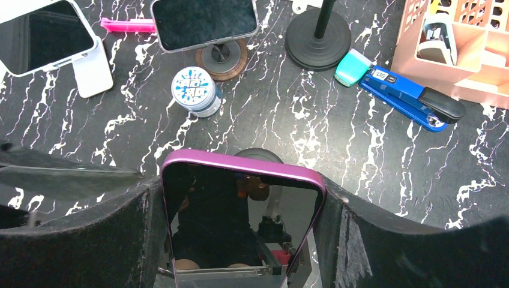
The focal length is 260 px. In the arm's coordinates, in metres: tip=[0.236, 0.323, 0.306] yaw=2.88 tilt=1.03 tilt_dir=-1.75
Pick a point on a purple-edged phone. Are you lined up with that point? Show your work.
Purple-edged phone: at (243, 222)
Where the gripper would land if lowered vertically: (241, 177)
Gap right in the picture ≈ 0.005 m
Gap up in the picture ≈ -0.022 m
Picture right, in the arm's axes = (cos(yaw), sin(yaw)) = (cos(2.88), sin(2.88)) = (-0.966, 0.259)
Picture up, in the arm's axes = (-sin(yaw), cos(yaw)) = (-0.259, -0.966)
Move = gap right × picture right + gap up × picture up = 0.005 × (-0.966, 0.259) + (-0.022) × (-0.259, -0.966) = (0.001, 0.023) m
New position = tip + move = (0.236, 0.323) + (0.001, 0.023) = (0.237, 0.346) m
Distance to move = √(0.001² + 0.023²) = 0.023 m
Lined up (within 0.02 m)? 0.023 ≥ 0.02, so no
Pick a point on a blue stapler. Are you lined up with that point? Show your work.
Blue stapler: at (408, 99)
Where the gripper would land if lowered vertically: (241, 177)
Gap right in the picture ≈ 0.215 m
Gap up in the picture ≈ 0.124 m
Picture right, in the arm's axes = (cos(yaw), sin(yaw)) = (cos(2.88), sin(2.88)) = (-0.966, 0.259)
Picture up, in the arm's axes = (-sin(yaw), cos(yaw)) = (-0.259, -0.966)
Move = gap right × picture right + gap up × picture up = 0.215 × (-0.966, 0.259) + 0.124 × (-0.259, -0.966) = (-0.240, -0.064) m
New position = tip + move = (0.236, 0.323) + (-0.240, -0.064) = (-0.004, 0.259) m
Distance to move = √((-0.240)² + (-0.064)²) = 0.248 m
Lined up (within 0.02 m)? 0.248 ≥ 0.02, so no
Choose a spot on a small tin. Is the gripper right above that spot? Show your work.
Small tin: at (194, 90)
Where the gripper would land if lowered vertically: (241, 177)
Gap right in the picture ≈ -0.108 m
Gap up in the picture ≈ 0.138 m
Picture right, in the arm's axes = (cos(yaw), sin(yaw)) = (cos(2.88), sin(2.88)) = (-0.966, 0.259)
Picture up, in the arm's axes = (-sin(yaw), cos(yaw)) = (-0.259, -0.966)
Move = gap right × picture right + gap up × picture up = -0.108 × (-0.966, 0.259) + 0.138 × (-0.259, -0.966) = (0.069, -0.161) m
New position = tip + move = (0.236, 0.323) + (0.069, -0.161) = (0.305, 0.162) m
Distance to move = √(0.069² + (-0.161)²) = 0.175 m
Lined up (within 0.02 m)? 0.175 ≥ 0.02, so no
